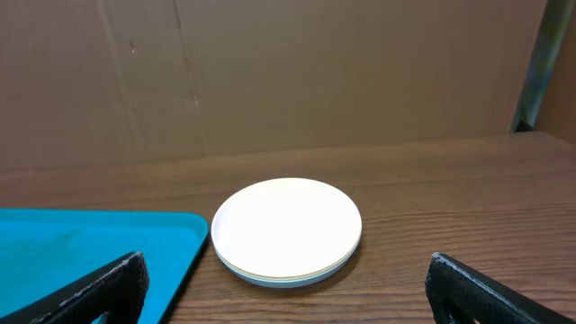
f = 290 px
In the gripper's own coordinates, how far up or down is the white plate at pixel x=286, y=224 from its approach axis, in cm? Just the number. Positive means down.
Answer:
16.7
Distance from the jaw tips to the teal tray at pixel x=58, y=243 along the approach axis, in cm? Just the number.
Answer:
24.4
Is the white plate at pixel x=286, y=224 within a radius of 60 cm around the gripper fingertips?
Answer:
yes
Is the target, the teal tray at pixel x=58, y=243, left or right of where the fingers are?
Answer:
left
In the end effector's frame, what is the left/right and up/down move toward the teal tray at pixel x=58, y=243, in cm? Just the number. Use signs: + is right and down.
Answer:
(-31.7, 20.0)
